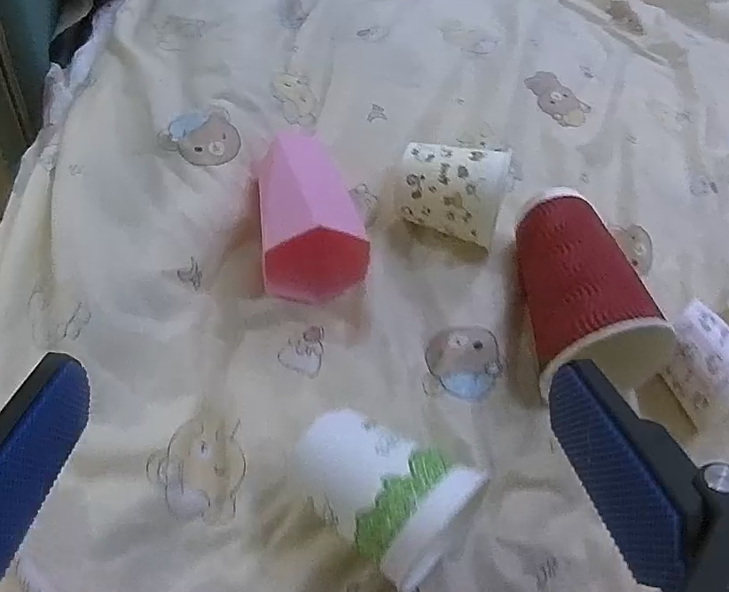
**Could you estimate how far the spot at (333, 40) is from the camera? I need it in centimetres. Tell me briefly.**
The range from the camera to the spot at (333, 40) is 45.8 cm.

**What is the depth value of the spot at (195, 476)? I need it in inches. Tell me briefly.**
The distance between the lens and the spot at (195, 476) is 10.5 in.

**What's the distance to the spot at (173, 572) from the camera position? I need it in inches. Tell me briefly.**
In this image, the depth of the spot at (173, 572) is roughly 9.4 in.

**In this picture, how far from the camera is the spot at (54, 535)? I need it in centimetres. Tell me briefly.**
The z-distance from the camera to the spot at (54, 535) is 20.9 cm.

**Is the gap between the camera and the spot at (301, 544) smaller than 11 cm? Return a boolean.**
False

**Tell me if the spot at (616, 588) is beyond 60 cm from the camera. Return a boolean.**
False

